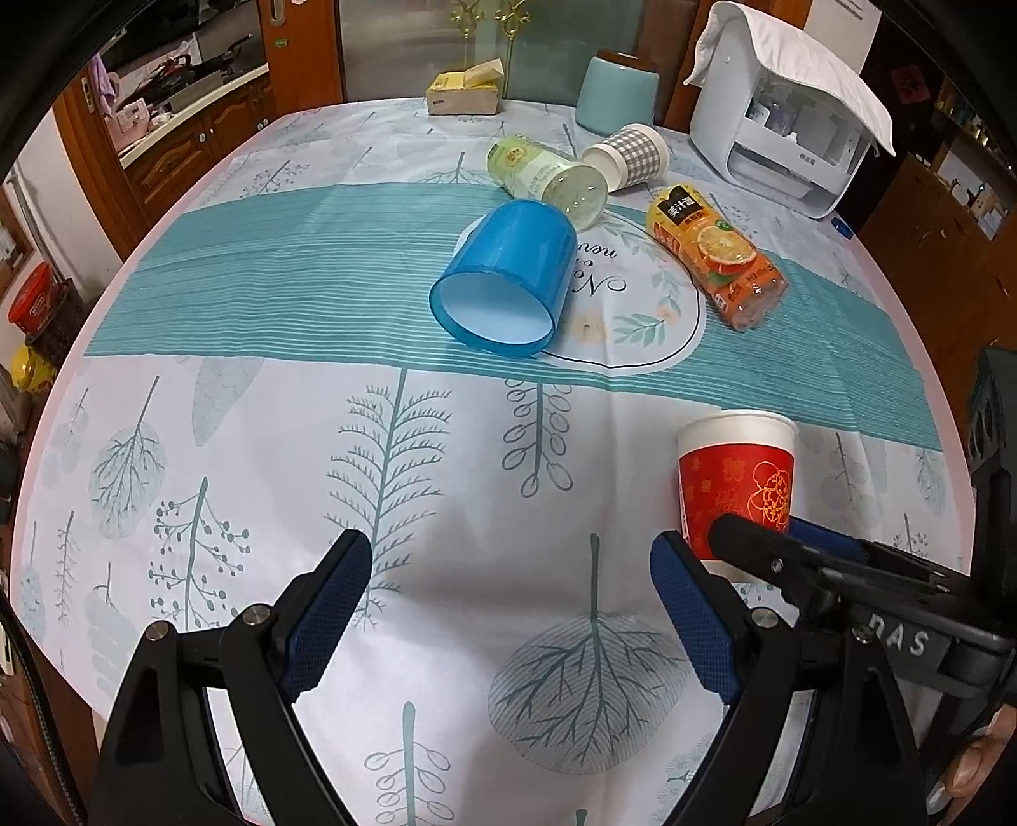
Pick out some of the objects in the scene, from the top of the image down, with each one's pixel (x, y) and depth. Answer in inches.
1. checkered paper cup: [637, 154], 11.9 in
2. green labeled plastic bottle: [526, 168], 10.3 in
3. orange juice bottle: [743, 284], 9.0 in
4. blue plastic cup: [504, 291], 7.6 in

